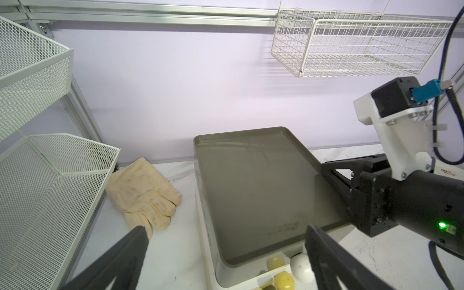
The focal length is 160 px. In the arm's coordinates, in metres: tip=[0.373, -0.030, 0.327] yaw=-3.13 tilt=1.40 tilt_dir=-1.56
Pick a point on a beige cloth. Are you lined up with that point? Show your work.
Beige cloth: pixel (144, 195)
Going straight down, the gripper lands at: (225, 289)
Offset right in the image: about -0.224 m
Offset up in the image: about 0.234 m
Image right, in the arm's axes = (cos(yaw), sin(yaw)) = (cos(-3.13), sin(-3.13)) = (-1.000, -0.012)
Image up, in the arm's axes = (-sin(yaw), cos(yaw)) = (0.012, -1.000)
Move = offset right * image right + offset up * image up = -0.224 * (-1.000, -0.012) + 0.234 * (0.012, -1.000) = (0.227, -0.231) m
Target = tip + move = (0.373, -0.030) + (0.227, -0.231) = (0.600, -0.261) m
Distance to move = sqrt(0.227^2 + (-0.231)^2) = 0.324 m
Lined up (within 0.02 m)? 0.324 >= 0.02, so no
